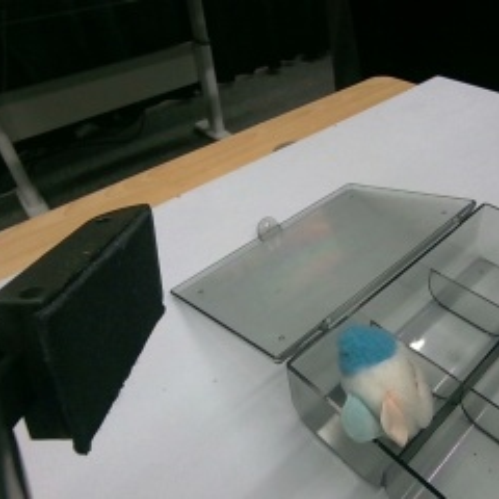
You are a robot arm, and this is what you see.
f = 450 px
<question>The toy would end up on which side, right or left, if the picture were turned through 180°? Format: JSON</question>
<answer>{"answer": "left"}</answer>
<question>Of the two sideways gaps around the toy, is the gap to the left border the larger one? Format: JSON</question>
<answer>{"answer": "yes"}</answer>
